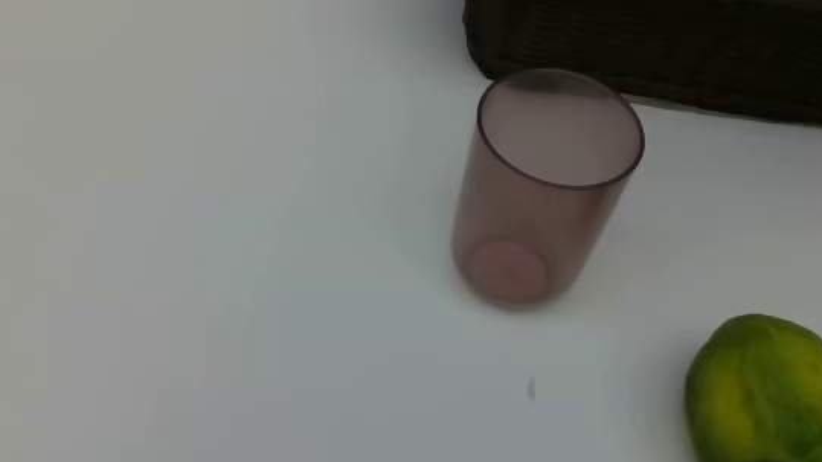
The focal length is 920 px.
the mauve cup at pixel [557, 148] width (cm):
6.4
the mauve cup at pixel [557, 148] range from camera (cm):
40.6
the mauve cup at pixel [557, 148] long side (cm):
10.8
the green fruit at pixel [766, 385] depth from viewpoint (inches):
14.3
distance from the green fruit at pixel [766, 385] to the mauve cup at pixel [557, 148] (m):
0.130
